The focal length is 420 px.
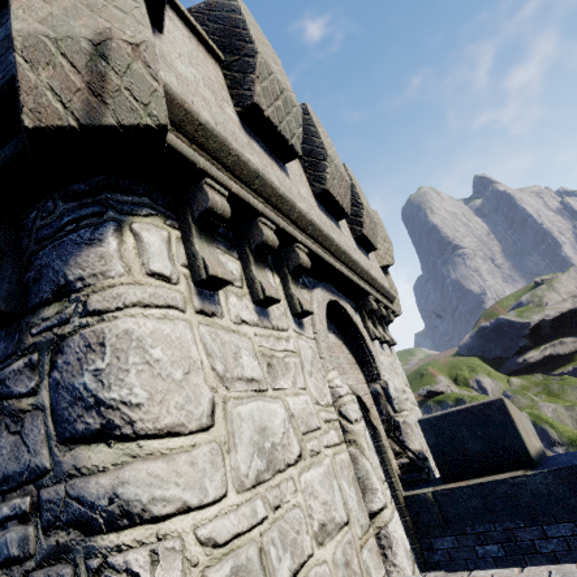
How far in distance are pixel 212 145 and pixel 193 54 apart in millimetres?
1293

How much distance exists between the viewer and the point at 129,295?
2640mm

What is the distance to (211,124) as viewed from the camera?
136 inches

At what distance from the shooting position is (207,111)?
12.2ft

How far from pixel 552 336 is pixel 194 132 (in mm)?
77874

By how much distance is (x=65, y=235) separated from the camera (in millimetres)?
2770

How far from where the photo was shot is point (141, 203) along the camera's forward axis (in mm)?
3029

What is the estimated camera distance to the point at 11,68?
8.48ft

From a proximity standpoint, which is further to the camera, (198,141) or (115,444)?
(198,141)

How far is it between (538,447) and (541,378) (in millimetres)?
66154

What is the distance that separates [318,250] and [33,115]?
4.04 meters

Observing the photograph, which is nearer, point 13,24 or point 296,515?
point 13,24

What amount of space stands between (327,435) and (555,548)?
12.2 ft

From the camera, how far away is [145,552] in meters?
2.17

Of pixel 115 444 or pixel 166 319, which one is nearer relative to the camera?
pixel 115 444

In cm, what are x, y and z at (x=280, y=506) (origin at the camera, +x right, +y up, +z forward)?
(-8, -157, 314)

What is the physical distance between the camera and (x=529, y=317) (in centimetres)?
6804

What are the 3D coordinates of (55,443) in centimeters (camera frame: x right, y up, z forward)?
(-142, -93, 245)

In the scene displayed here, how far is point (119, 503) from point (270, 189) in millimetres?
3310

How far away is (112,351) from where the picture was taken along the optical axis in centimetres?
250

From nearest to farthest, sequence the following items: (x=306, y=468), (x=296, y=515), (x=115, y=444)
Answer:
(x=115, y=444) < (x=296, y=515) < (x=306, y=468)

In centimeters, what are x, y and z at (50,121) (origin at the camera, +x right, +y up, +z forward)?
(-146, 102, 236)

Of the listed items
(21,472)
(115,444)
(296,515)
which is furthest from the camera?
(296,515)
